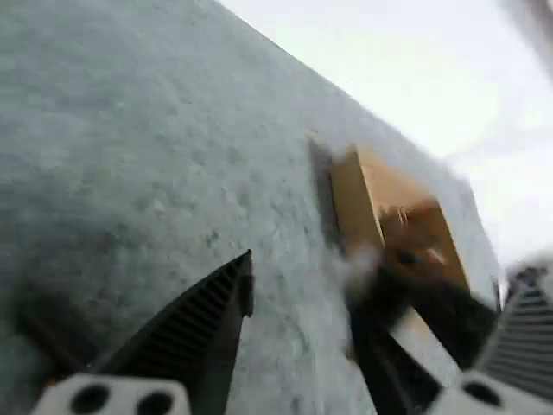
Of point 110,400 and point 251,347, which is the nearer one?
point 110,400

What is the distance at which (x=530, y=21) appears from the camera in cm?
52.8

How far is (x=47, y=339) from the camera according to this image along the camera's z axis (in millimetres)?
166

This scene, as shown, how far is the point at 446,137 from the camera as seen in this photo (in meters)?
0.691

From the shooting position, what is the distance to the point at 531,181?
0.853 metres

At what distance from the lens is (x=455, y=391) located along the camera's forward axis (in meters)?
0.071

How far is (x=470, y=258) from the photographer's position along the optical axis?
0.579 meters

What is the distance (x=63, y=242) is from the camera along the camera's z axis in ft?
0.623

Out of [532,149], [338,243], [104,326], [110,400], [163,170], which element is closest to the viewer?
[110,400]

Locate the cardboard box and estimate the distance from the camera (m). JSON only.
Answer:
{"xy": [359, 194], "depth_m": 0.356}

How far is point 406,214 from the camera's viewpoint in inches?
18.87

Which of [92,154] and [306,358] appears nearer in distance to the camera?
[92,154]

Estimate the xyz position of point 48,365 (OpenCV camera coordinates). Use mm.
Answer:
(-94, 65, 161)

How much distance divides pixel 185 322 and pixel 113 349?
10.4 cm

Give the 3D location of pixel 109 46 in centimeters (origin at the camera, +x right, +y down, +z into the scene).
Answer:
(-12.1, -11.6, 28.3)

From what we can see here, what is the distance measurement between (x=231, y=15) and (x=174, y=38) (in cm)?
12.5

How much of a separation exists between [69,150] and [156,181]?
51mm
